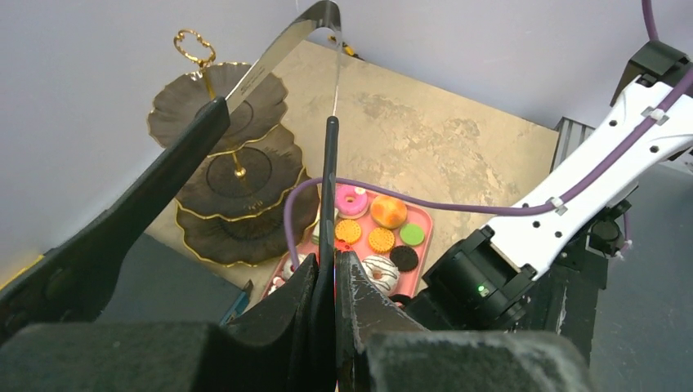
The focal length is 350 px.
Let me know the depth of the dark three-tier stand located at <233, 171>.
0.545m.

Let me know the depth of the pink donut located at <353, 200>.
0.641m.

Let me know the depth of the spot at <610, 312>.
0.560m.

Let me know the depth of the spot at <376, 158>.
0.728m.

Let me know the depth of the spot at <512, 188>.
0.713m.

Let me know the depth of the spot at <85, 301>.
0.125m.

